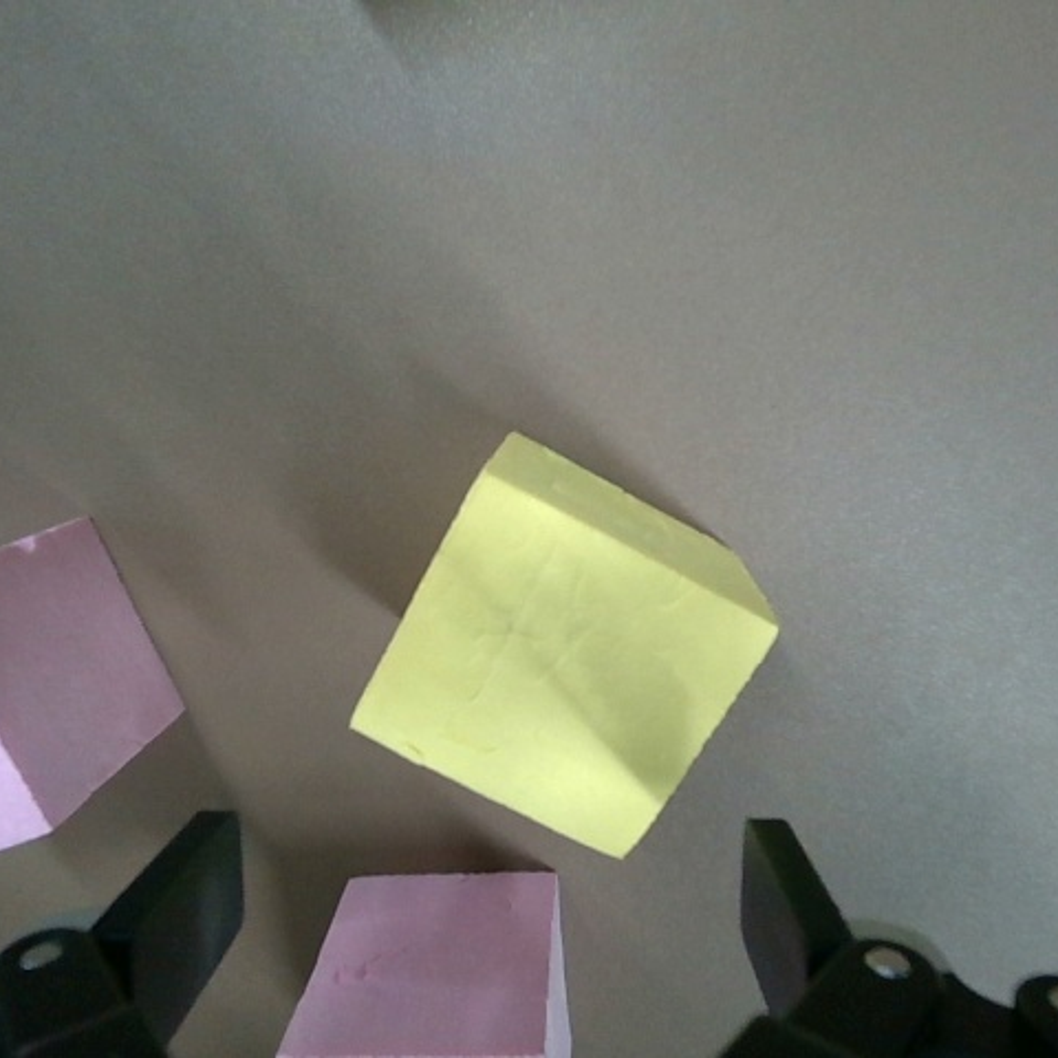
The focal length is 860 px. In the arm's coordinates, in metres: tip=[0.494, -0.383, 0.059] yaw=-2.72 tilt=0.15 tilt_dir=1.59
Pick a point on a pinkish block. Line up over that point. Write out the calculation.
Pinkish block: pixel (435, 970)
Where the gripper would land: (523, 713)
Error right in the picture ≈ -0.020 m
Error up in the picture ≈ -0.052 m
Picture right, in the arm's axes = (cos(yaw), sin(yaw)) = (cos(-2.72), sin(-2.72)) = (-0.912, -0.409)
Picture up, in the arm's axes = (-sin(yaw), cos(yaw)) = (0.409, -0.912)
Move = error right × picture right + error up × picture up = -0.020 × (-0.912, -0.409) + (-0.052) × (0.409, -0.912) = (-0.003, 0.056) m
Target = tip + move = (0.494, -0.383) + (-0.003, 0.056) = (0.491, -0.327) m
Length of the move = √((-0.003)² + 0.056²) = 0.056 m
Lined up already (within 0.02 m)? 0.056 ≥ 0.02, so no
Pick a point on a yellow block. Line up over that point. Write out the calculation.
Yellow block: pixel (563, 640)
Where the gripper would land: (523, 713)
Error right in the picture ≈ 0.015 m
Error up in the picture ≈ 0.043 m
Picture right, in the arm's axes = (cos(yaw), sin(yaw)) = (cos(-2.72), sin(-2.72)) = (-0.912, -0.409)
Picture up, in the arm's axes = (-sin(yaw), cos(yaw)) = (0.409, -0.912)
Move = error right × picture right + error up × picture up = 0.015 × (-0.912, -0.409) + 0.043 × (0.409, -0.912) = (0.004, -0.045) m
Target = tip + move = (0.494, -0.383) + (0.004, -0.045) = (0.498, -0.428) m
Length of the move = √(0.004² + (-0.045)²) = 0.045 m
Lined up already (within 0.02 m)? 0.045 ≥ 0.02, so no
